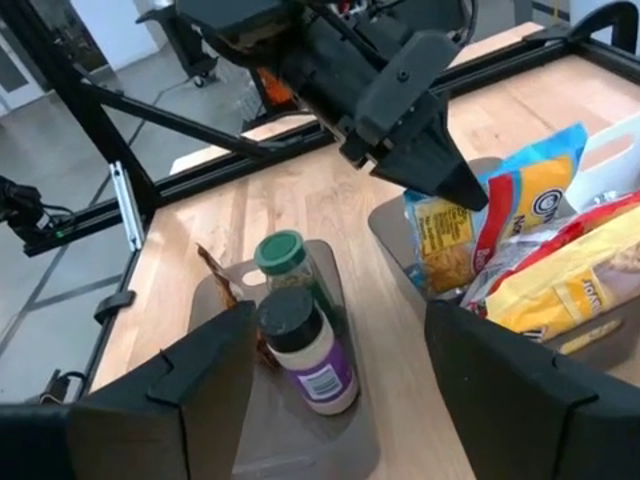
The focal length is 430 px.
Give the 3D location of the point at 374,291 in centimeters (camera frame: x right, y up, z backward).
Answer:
(5.4, -5.3, -44.5)

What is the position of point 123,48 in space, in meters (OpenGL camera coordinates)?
(-2.309, 2.242, -4.914)

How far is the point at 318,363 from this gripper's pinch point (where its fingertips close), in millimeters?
216

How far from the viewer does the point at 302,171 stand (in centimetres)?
68.6

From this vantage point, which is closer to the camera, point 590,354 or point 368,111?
point 368,111

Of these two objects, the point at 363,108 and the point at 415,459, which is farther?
the point at 415,459

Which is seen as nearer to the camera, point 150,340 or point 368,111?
point 368,111

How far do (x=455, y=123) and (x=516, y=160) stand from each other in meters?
0.390

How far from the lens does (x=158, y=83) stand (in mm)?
4530

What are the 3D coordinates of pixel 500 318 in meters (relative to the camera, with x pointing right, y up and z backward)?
(0.093, -0.040, -0.227)

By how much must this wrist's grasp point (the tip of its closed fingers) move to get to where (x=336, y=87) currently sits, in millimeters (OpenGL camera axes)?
(5, 112, -152)

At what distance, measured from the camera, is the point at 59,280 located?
8.022 feet

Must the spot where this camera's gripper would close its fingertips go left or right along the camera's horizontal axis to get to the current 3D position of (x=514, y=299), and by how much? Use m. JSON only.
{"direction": "right", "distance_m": 0.095}

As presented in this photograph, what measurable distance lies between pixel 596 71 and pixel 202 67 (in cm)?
360.2

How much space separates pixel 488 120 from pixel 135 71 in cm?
535.8

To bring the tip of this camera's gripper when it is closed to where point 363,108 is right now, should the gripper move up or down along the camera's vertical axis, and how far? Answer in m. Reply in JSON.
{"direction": "up", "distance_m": 0.082}

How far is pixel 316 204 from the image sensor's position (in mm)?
599

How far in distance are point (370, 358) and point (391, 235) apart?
11.6 cm

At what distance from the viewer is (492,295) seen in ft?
0.758

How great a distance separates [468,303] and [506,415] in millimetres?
250

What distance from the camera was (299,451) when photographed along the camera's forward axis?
1.123ft

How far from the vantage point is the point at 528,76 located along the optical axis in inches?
26.17

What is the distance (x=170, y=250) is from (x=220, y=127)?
2735mm

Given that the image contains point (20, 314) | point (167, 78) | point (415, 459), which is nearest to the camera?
point (415, 459)

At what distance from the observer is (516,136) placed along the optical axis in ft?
1.841

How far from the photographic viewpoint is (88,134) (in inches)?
26.04

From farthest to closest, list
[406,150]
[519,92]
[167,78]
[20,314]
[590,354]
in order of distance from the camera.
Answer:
1. [167,78]
2. [20,314]
3. [519,92]
4. [590,354]
5. [406,150]
